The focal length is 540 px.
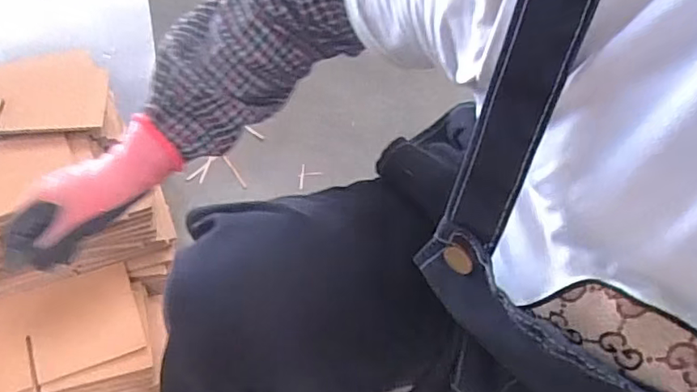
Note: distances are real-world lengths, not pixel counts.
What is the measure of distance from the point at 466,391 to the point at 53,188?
0.35 meters

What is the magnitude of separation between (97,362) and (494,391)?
449mm

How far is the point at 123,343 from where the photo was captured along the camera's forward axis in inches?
24.19

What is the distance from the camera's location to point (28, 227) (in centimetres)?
41.5

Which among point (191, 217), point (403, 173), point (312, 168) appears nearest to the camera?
point (191, 217)

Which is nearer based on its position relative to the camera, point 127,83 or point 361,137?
point 127,83

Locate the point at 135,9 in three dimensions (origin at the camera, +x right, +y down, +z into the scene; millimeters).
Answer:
(-325, -283, 784)

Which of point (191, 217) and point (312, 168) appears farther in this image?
point (312, 168)

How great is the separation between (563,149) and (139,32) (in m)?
0.74

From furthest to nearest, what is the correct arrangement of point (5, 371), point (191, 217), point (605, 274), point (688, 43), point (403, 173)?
point (5, 371), point (403, 173), point (191, 217), point (605, 274), point (688, 43)

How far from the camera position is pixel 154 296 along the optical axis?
0.70 meters

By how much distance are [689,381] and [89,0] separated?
0.82 meters

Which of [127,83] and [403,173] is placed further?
[127,83]

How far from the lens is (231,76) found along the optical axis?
1.372 feet

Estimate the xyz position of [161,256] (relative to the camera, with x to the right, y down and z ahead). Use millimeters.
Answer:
(-253, 80, 696)

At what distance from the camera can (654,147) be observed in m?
0.20

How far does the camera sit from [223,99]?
409 mm

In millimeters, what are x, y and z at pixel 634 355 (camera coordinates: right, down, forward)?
(118, 67, 246)

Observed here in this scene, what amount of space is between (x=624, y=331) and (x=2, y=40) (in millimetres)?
819

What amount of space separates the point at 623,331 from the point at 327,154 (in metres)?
0.85

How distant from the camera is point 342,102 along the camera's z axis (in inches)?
45.06

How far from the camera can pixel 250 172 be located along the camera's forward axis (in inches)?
38.05

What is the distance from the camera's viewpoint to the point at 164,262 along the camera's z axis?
69.8cm
